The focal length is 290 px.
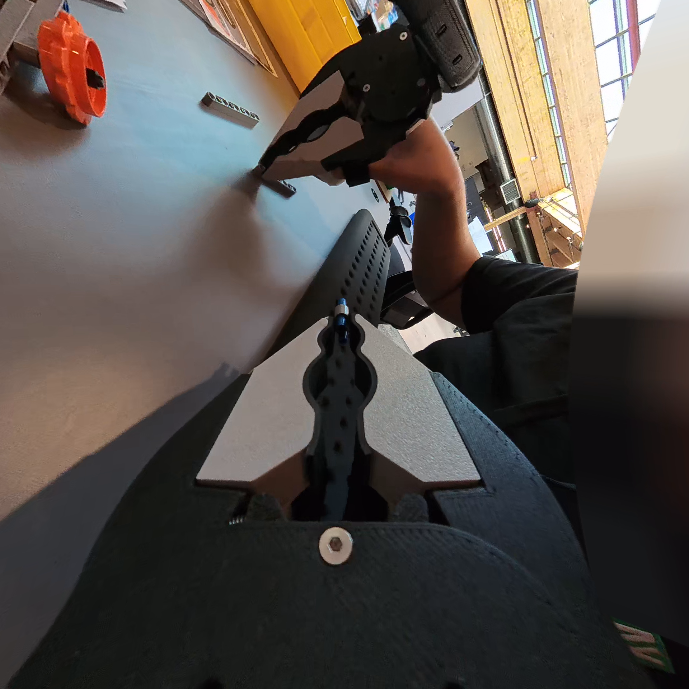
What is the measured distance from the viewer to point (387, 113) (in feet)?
0.737

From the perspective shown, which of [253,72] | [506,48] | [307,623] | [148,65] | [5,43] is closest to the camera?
[307,623]

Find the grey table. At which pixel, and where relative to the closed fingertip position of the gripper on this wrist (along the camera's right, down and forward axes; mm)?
(112, 279), offset (-110, -16, -15)

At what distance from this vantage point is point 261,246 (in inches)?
9.62

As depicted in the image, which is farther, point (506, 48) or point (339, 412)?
point (506, 48)

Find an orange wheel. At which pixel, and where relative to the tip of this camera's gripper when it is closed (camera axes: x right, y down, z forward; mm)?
[73, 87], offset (-122, -102, -22)

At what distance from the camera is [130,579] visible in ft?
0.162

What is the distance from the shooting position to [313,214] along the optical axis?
0.355 m

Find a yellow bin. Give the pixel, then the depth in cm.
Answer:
(305,33), 41.7 cm

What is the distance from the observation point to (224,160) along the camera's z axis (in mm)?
242

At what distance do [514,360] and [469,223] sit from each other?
4.279 m

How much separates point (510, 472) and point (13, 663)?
14.5 centimetres

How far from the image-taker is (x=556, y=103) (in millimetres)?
4544

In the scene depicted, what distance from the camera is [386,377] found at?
3.70 inches

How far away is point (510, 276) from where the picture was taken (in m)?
0.382

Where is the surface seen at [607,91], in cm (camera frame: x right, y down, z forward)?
(431.8, -415.3, 474.8)

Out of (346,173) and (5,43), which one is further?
(346,173)

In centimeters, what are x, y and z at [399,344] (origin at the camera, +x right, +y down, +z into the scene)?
(50.0, -0.2, 264.0)

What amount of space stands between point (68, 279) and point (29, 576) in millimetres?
106
